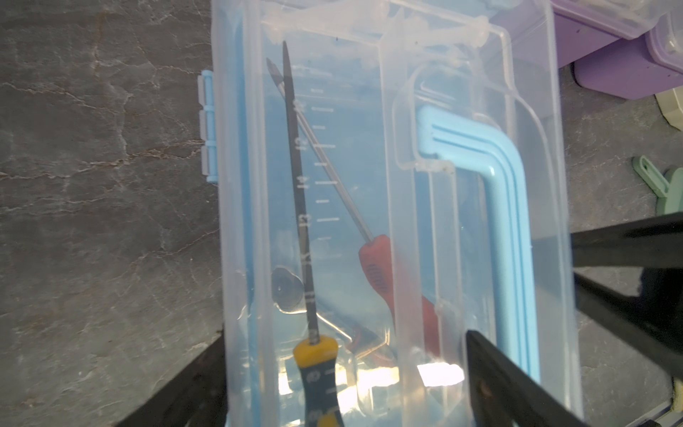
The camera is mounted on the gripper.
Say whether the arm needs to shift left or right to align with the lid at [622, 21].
right
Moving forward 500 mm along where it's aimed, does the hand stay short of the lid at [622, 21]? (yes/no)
no
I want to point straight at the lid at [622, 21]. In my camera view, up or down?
up
